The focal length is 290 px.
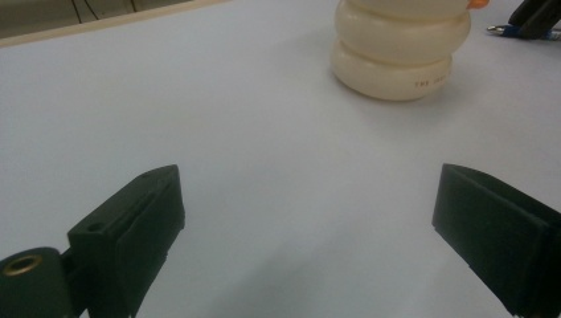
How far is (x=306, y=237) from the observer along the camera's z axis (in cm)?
15.3

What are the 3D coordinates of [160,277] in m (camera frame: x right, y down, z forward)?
(-0.058, 0.057, 0.138)

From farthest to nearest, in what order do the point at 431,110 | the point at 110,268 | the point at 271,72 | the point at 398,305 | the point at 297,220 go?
the point at 271,72, the point at 431,110, the point at 297,220, the point at 398,305, the point at 110,268

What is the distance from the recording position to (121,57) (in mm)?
286

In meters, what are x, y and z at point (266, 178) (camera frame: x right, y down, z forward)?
(-0.009, 0.012, 0.181)

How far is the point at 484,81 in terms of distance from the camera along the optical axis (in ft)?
0.867

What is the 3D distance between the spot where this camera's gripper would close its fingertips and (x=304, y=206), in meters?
0.057

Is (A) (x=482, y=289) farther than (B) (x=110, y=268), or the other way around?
(A) (x=482, y=289)

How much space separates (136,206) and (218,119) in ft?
0.515

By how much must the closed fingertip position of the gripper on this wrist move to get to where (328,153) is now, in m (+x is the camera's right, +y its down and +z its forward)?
(0.023, -0.012, 0.084)

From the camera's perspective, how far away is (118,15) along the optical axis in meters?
1.257

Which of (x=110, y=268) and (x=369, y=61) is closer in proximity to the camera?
(x=110, y=268)

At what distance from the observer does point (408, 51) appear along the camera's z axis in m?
0.201

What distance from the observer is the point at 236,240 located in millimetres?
152

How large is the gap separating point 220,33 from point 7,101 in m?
0.205

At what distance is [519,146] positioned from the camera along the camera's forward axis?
0.204 metres

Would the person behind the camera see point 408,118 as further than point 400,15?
Yes

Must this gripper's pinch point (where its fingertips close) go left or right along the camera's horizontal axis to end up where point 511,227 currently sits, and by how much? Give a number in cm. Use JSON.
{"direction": "right", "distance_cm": 4.3}

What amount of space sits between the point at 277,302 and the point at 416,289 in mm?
66

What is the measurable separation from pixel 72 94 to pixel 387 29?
256 millimetres

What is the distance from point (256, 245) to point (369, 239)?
0.199 ft

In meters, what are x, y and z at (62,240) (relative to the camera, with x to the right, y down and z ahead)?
(-0.115, 0.043, 0.150)

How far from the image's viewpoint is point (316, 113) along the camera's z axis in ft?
0.747

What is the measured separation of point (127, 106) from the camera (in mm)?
230

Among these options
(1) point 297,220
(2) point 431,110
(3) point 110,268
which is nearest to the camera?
(3) point 110,268

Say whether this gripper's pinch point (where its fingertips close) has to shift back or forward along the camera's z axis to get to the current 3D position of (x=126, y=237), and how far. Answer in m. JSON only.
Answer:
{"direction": "back", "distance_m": 0.050}

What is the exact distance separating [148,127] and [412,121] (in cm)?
20.0
